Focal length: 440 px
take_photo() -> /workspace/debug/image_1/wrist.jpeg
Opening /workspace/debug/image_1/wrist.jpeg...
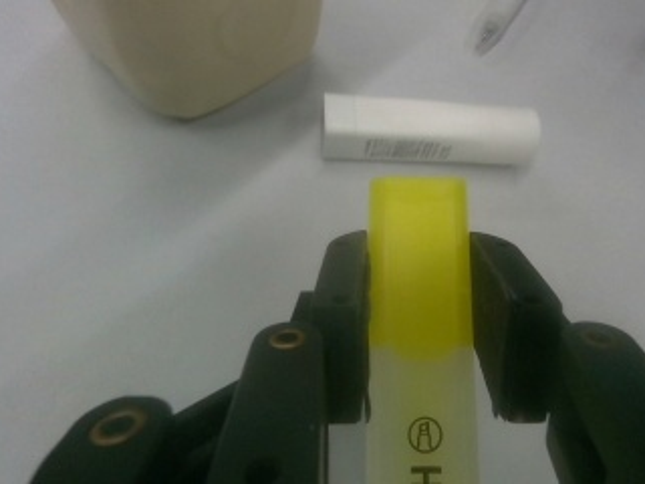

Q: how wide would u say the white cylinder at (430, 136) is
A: Roughly 24 mm.
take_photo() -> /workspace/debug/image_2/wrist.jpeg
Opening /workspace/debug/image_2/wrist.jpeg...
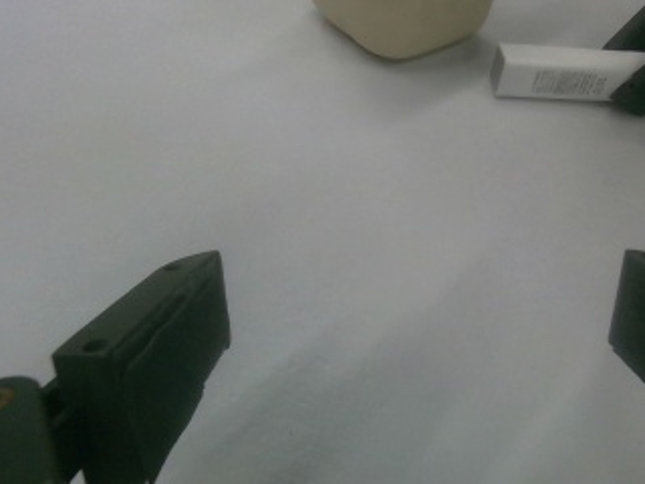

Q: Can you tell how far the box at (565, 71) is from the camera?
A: 207 mm.
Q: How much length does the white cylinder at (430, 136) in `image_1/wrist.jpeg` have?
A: It's about 90 mm long.
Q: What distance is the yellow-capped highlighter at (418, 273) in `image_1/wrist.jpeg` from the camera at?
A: It's roughly 84 mm from the lens.
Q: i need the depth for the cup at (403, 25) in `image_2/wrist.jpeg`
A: 203 mm.
